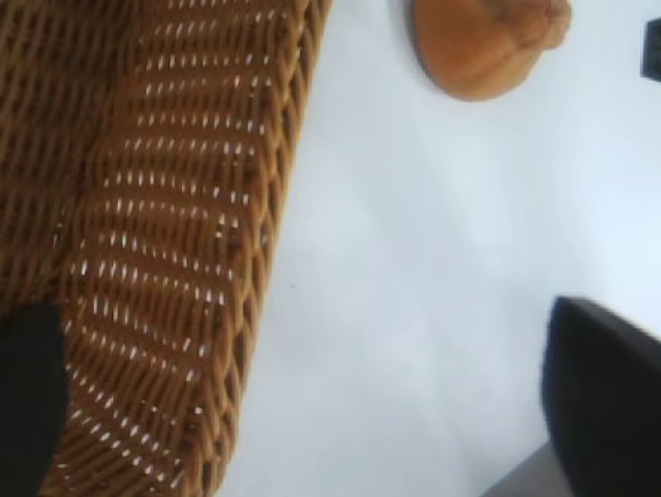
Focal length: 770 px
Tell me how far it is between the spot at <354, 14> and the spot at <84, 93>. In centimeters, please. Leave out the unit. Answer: 16
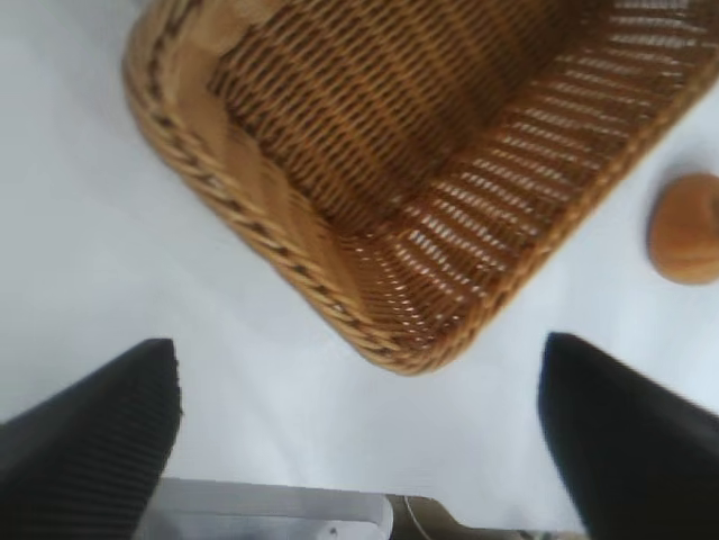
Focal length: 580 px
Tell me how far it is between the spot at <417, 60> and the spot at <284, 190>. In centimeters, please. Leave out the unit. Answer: 10
